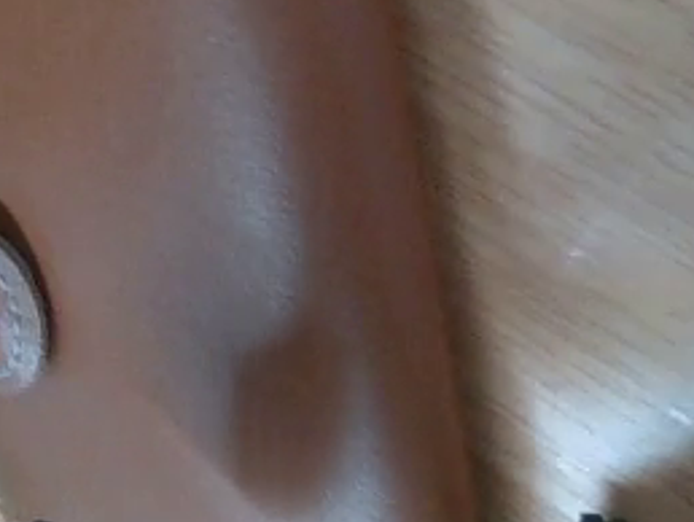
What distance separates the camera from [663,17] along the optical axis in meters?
0.07

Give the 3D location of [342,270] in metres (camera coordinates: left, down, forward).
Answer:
(0.000, 0.001, 0.085)

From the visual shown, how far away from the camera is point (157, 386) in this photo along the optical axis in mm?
105

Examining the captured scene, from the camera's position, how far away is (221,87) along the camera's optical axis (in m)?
0.08

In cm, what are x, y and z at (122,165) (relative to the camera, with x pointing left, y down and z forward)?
(2.0, -0.9, 9.3)

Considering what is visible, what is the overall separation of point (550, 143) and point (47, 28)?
45mm

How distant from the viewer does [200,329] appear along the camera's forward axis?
96mm

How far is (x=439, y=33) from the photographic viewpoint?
3.33 inches

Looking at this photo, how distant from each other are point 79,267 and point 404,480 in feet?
0.13

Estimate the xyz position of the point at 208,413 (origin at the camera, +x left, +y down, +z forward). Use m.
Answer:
(0.013, 0.014, 0.101)

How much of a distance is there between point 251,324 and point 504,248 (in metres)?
0.02

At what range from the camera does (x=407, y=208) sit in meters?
0.09

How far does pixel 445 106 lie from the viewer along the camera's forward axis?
0.286ft

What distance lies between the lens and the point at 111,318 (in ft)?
0.34

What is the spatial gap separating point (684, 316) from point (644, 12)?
2.4 cm

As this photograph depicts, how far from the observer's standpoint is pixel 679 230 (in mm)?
79

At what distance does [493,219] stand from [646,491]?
1.04 inches

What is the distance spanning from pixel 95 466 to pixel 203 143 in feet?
0.17
